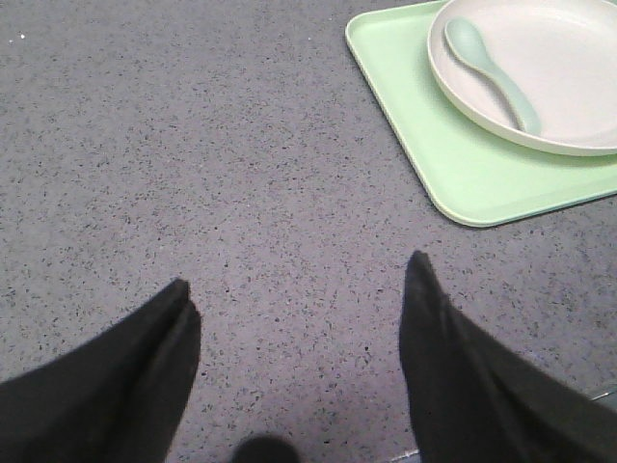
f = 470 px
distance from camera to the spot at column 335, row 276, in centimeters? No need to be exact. It's 33 cm away.
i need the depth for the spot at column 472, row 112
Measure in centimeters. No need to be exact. That's 38 cm.
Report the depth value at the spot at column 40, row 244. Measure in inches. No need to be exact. It's roughly 13 in from the lens.
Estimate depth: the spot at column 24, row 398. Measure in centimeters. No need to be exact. Around 7 cm.
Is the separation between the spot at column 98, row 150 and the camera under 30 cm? no
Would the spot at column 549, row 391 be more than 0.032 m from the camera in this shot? yes
